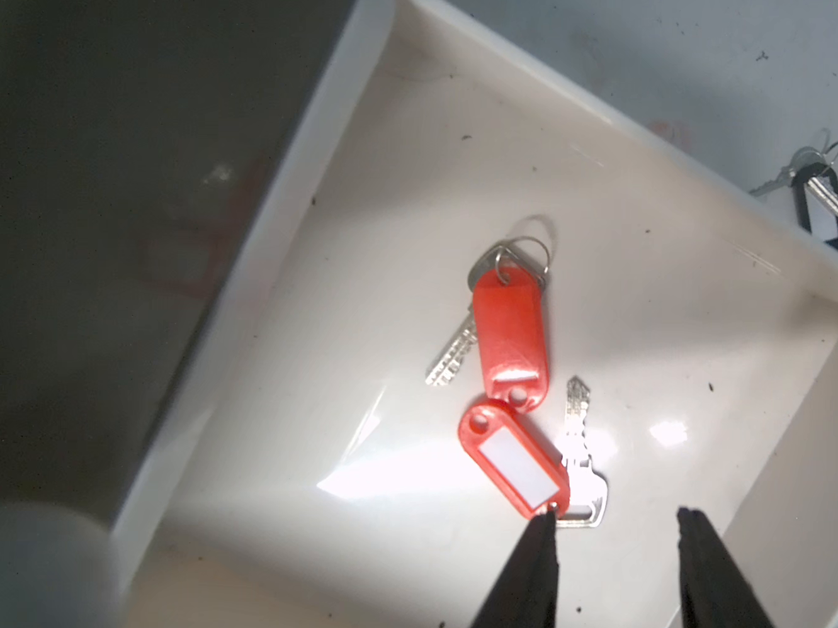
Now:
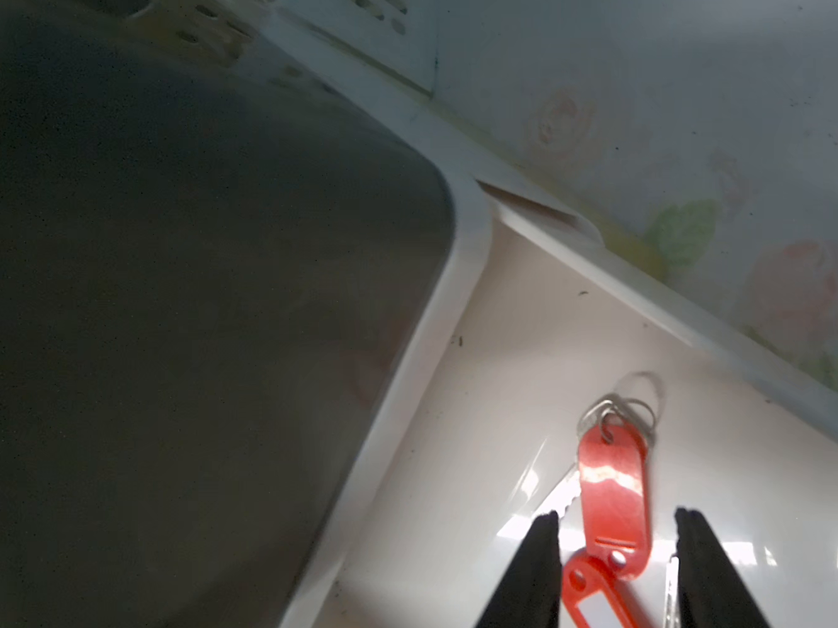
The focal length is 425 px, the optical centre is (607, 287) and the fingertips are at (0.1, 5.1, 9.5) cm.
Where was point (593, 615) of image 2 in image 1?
[495, 452]
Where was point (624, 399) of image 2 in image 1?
[518, 241]
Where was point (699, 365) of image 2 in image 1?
[594, 201]
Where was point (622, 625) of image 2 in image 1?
[527, 451]
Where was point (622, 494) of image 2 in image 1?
[521, 332]
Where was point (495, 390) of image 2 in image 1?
[363, 254]
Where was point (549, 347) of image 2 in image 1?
[432, 196]
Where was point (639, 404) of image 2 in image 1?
[534, 242]
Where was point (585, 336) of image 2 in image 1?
[472, 183]
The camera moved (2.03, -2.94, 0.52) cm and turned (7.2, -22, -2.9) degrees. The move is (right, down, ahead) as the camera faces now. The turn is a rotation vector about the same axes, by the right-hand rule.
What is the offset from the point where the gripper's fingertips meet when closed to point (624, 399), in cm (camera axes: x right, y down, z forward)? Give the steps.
Match in image 1: (518, 241)
Lens distortion: small, but non-square pixels can throw off triangulation
Estimated depth ~ 14.0 cm
Right of the camera ~ 0.6 cm
Down from the camera ~ 3.4 cm
From the fingertips = (right, down, depth) - fingertips = (0.6, 3.4, 14.0) - (0.1, 5.1, 9.5) = (0.5, -1.7, 4.5) cm
If I closed now, would that point be between the fingertips? no
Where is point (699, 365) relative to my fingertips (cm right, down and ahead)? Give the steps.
Match in image 1: (594, 201)
Lens distortion: small, but non-square pixels can throw off triangulation
Estimated depth ~ 13.2 cm
Right of the camera = (x - centre x) * depth / focal length = (699 - 607) * 13.2 / 425 = 2.9 cm
Down from the camera = (y - centre y) * depth / focal length = (365 - 287) * 13.2 / 425 = 2.4 cm
From the fingertips = (right, down, depth) - fingertips = (2.9, 2.4, 13.2) - (0.1, 5.1, 9.5) = (2.8, -2.7, 3.7) cm
If I closed now, would that point be between the fingertips? no
